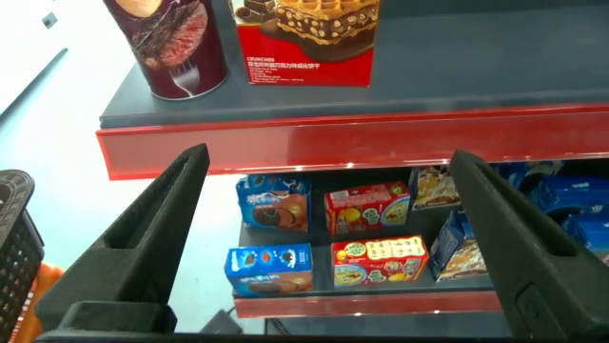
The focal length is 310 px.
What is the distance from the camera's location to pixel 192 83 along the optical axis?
0.728ft

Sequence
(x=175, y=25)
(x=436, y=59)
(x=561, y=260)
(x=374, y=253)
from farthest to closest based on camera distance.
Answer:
1. (x=374, y=253)
2. (x=436, y=59)
3. (x=175, y=25)
4. (x=561, y=260)

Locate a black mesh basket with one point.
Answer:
[14,237]

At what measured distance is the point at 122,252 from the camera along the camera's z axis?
7.6cm

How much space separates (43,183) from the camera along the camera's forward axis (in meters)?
1.454

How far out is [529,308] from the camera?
8.2cm

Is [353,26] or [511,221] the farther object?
[353,26]

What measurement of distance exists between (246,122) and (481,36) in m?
0.222

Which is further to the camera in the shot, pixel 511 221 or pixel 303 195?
pixel 303 195

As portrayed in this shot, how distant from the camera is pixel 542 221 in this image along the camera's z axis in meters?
0.088

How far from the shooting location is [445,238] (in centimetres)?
45.6

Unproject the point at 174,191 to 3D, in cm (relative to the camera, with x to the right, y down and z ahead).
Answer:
(-4.0, 0.5, 9.5)

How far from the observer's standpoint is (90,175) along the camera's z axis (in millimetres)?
1474

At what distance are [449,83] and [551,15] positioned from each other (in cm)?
16.9

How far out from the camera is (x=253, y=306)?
51.2 cm

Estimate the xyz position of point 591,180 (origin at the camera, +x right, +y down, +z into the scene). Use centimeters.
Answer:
(45.1, 0.8, 48.6)

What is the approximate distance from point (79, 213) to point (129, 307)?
5.248 ft

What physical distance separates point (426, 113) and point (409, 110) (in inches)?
0.46
